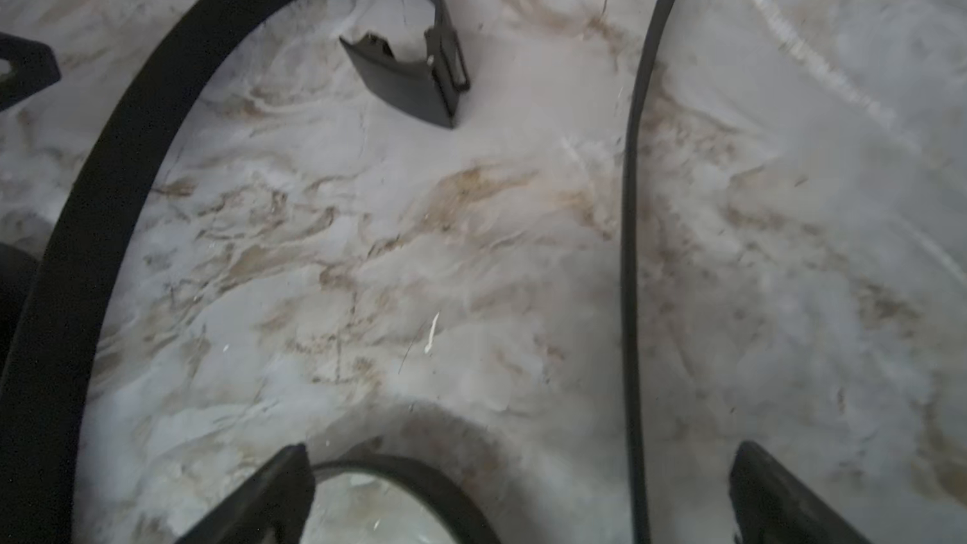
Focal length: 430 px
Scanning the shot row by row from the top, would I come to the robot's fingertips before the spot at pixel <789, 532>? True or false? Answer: True.
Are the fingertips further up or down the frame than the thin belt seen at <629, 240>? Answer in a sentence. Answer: The fingertips are further down in the frame.
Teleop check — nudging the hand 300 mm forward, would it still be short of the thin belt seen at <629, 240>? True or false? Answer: False.
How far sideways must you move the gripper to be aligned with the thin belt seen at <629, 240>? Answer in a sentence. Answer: It's 50 mm to the right.
